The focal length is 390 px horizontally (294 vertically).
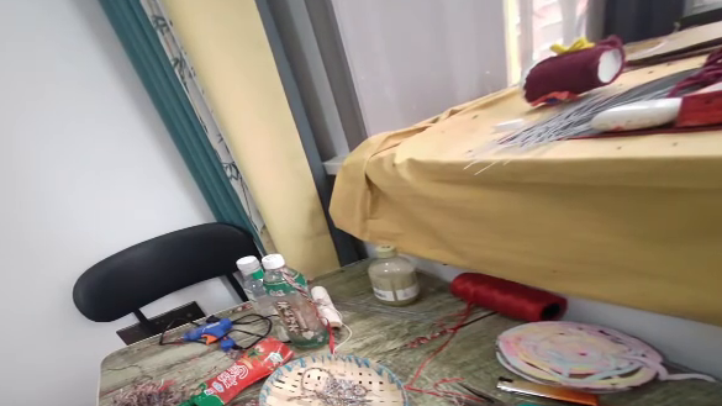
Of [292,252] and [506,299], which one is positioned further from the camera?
[292,252]

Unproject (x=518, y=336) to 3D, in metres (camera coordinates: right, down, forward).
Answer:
(0.200, 0.233, 0.571)

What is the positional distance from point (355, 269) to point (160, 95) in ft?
2.060

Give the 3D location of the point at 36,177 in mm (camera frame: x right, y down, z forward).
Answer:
(-720, -111, 761)

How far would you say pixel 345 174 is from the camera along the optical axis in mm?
752

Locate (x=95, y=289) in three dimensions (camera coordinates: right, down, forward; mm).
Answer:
(-573, 234, 723)

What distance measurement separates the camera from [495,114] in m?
0.780

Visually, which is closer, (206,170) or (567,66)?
(567,66)

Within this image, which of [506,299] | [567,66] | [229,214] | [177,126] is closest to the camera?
[506,299]

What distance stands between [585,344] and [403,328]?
21.1cm

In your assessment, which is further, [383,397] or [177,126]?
[177,126]

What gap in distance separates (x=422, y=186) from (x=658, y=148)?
0.222m

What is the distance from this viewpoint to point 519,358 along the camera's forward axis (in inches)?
20.99

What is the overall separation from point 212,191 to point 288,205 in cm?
23.6

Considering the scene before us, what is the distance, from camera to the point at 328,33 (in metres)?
0.683

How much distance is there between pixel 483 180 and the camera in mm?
522

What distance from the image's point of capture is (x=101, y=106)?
0.779m

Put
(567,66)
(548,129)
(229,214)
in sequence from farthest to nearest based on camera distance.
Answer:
1. (229,214)
2. (567,66)
3. (548,129)

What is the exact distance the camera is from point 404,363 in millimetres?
557

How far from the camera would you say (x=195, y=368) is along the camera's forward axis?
1.887 feet

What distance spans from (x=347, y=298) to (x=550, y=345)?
32.9 centimetres

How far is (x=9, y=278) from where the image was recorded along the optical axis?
75.8 centimetres

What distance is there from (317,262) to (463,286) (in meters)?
0.308
